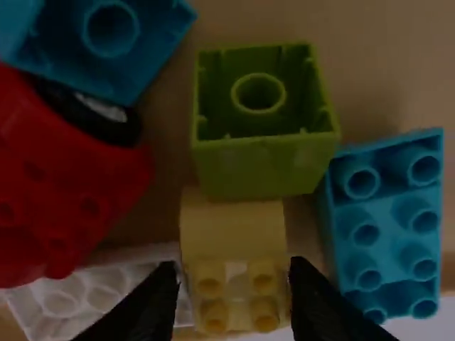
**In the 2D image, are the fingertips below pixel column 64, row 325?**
no

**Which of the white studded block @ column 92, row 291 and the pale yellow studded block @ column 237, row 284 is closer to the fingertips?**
pale yellow studded block

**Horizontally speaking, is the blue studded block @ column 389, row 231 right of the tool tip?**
yes

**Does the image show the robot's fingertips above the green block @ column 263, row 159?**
no

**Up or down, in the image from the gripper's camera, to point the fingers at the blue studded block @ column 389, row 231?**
up

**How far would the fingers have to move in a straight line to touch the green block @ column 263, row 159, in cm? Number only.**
4.9

